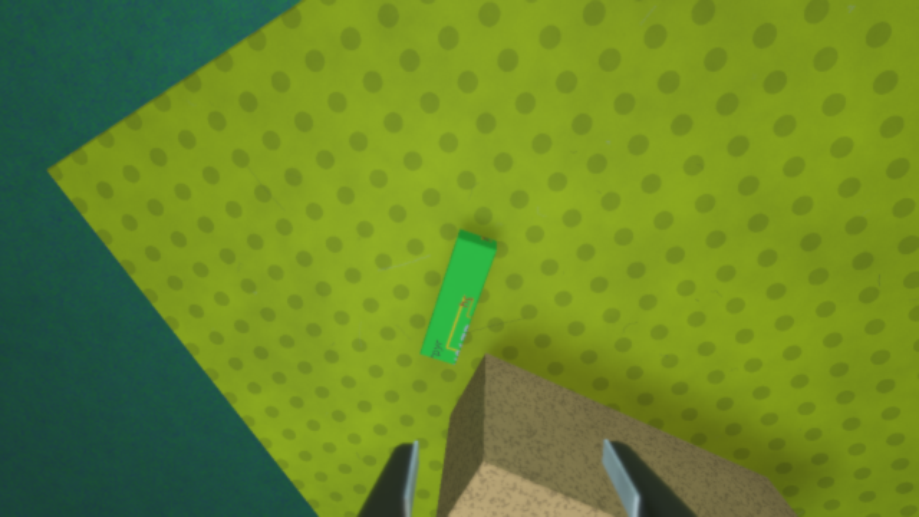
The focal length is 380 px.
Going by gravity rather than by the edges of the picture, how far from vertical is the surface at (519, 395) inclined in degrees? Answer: 0°
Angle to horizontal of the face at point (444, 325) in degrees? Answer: 0°
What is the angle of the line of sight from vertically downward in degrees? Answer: 20°
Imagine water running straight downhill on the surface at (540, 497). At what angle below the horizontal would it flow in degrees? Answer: 1°
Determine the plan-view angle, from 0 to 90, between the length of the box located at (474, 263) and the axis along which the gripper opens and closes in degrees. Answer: 72°
